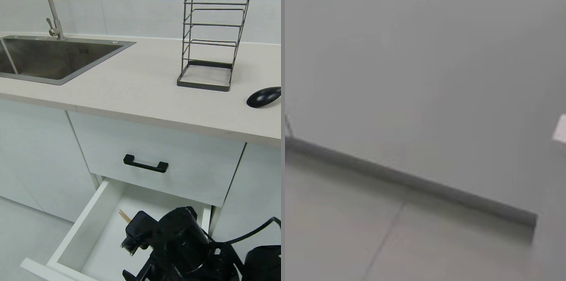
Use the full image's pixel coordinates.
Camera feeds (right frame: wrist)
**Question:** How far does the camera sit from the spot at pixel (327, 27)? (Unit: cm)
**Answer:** Approximately 65.4cm.

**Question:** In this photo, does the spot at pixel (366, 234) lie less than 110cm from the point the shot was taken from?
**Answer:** Yep.

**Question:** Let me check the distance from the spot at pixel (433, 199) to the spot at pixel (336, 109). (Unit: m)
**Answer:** Approximately 0.206m.

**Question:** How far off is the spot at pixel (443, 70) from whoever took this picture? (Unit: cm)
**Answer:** Approximately 62.9cm.

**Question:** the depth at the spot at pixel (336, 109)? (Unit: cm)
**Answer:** Approximately 74.9cm.

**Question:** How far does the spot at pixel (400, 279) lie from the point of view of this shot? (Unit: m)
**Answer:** Approximately 0.794m.

